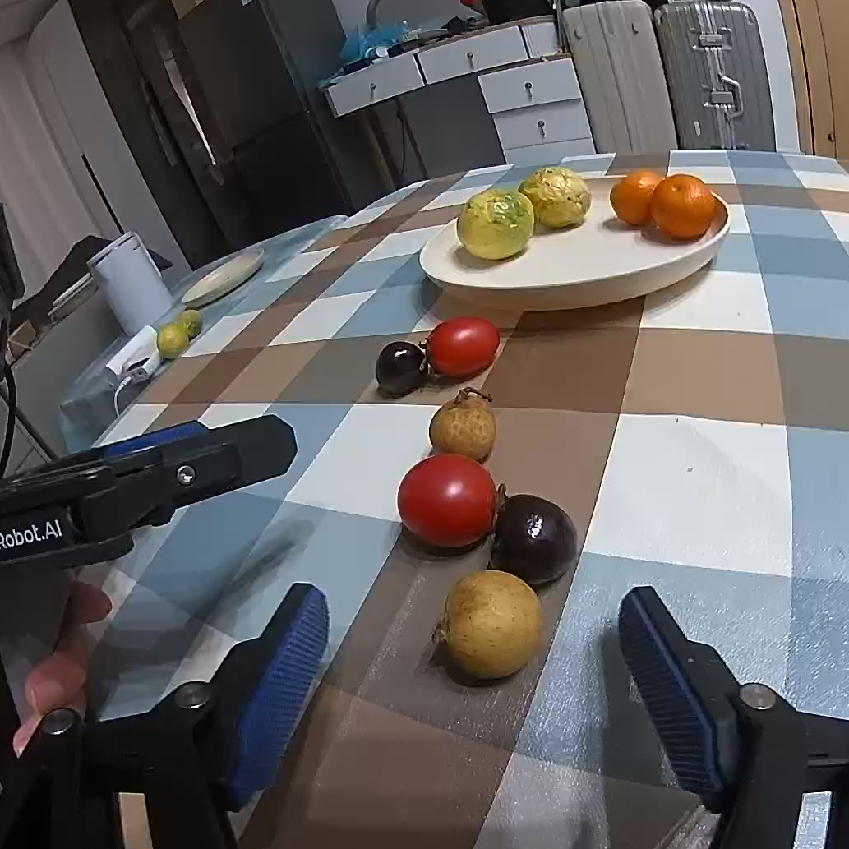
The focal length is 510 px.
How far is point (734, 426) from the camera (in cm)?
16.9
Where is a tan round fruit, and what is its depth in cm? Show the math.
Pixel: (491, 625)
Opposite edges: (445, 610), (539, 640)
Span in pixels = sqrt((539 - 445)**2 + (640 - 610)**2) = 99 px
Physical span ~ 2.5 cm
Distance from the camera = focal length * physical span / span in pixels = 510 * 2.5 / 99 = 12.9 cm
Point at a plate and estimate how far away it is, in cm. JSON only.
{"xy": [235, 269], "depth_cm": 90.6}
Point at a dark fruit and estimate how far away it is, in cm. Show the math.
Pixel: (532, 529)
Opposite edges: (494, 535), (577, 545)
Span in pixels = sqrt((577 - 494)**2 + (545 - 535)**2) = 84 px
Physical span ~ 2.4 cm
Distance from the camera = focal length * physical span / span in pixels = 510 * 2.4 / 84 = 14.6 cm
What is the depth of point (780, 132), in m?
1.510
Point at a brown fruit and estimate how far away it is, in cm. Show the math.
Pixel: (463, 425)
Opposite edges: (435, 414), (495, 429)
Span in pixels = sqrt((495 - 435)**2 + (429 - 414)**2) = 62 px
Physical span ~ 2.3 cm
Distance from the camera = focal length * physical span / span in pixels = 510 * 2.3 / 62 = 18.9 cm
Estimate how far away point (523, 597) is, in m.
0.126
